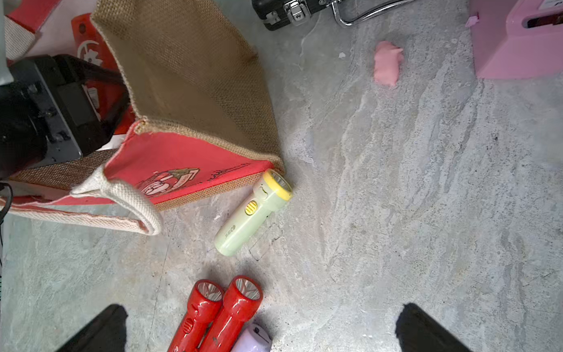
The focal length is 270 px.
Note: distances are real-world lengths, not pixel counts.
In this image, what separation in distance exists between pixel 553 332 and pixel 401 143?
209 mm

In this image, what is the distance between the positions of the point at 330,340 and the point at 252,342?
0.094m

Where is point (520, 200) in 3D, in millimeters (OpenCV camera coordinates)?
(236, 22, 300)

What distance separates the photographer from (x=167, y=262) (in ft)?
1.366

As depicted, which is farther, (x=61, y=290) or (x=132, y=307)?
(x=61, y=290)

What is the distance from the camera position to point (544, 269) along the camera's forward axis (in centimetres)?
29.0

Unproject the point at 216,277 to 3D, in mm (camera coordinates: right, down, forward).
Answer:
(-95, 135, 390)

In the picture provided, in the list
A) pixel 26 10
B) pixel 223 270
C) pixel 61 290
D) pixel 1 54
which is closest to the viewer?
pixel 1 54

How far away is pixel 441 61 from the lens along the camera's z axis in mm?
330

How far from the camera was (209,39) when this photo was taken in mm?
288

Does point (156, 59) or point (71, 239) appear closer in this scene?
point (156, 59)

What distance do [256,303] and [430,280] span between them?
0.196 meters

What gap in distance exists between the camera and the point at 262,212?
1.141 ft

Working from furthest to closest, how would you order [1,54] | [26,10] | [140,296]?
[140,296], [26,10], [1,54]

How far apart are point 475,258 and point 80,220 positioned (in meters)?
0.405

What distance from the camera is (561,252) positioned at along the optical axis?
0.944 ft

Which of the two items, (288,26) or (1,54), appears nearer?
(1,54)

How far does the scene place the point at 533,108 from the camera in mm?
303

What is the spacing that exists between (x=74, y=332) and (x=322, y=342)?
441 mm

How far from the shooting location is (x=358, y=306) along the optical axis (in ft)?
1.095

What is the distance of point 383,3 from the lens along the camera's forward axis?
349mm

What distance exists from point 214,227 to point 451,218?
292mm

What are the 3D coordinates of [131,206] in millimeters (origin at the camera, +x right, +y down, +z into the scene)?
(-118, 22, 205)
